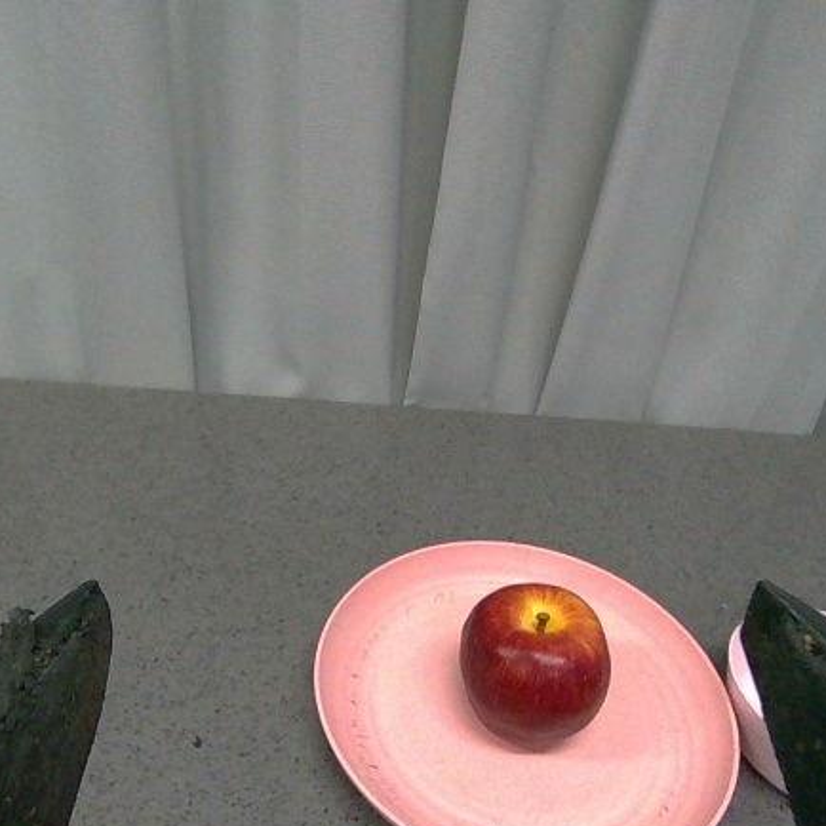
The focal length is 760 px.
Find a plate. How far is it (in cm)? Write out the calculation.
Location: (609, 807)
Edge pixels: (329, 617), (722, 813)
Size in pixels = √((722 − 329)² + (813 − 617)²) = 439 px
Physical size ≈ 22.0 cm
Distance from the camera = focal length × physical size ÷ size in pixels = 760 × 22.0 ÷ 439 = 38.1 cm
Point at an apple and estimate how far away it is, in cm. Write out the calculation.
Location: (533, 646)
Edge pixels: (534, 583), (534, 748)
Size in pixels = 748 − 583 = 165 px
Physical size ≈ 8.4 cm
Distance from the camera = focal length × physical size ÷ size in pixels = 760 × 8.4 ÷ 165 = 38.7 cm
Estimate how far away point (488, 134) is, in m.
0.576
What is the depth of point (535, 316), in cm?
67.6
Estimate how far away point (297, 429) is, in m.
0.678
